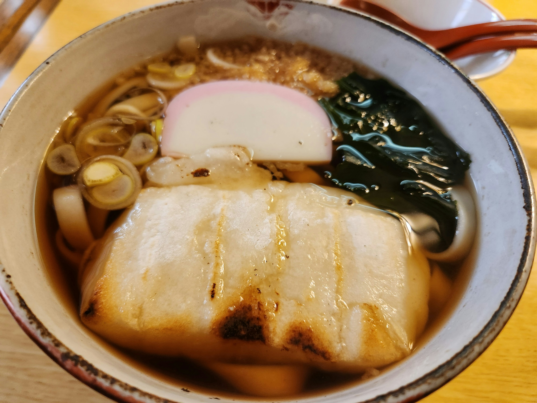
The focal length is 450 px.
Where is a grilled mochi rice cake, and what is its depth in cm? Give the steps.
Pixel: (254, 271)
Edge pixels: (90, 252), (426, 292)
Size in pixels = √((426 − 90)² + (292 − 252)²) = 338 px
Physical size ≈ 9.1 cm
Distance from the camera = focal length × physical size / size in pixels = 450 × 9.1 / 338 = 12.1 cm
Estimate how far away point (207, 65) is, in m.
0.173
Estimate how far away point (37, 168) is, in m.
0.135
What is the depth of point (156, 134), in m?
0.155
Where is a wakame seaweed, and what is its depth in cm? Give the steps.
Pixel: (393, 151)
Edge pixels: (338, 82), (456, 224)
Size in pixels = √((456 − 338)² + (224 − 82)²) = 185 px
Physical size ≈ 6.3 cm
Distance from the camera = focal length × physical size / size in pixels = 450 × 6.3 / 185 = 15.3 cm
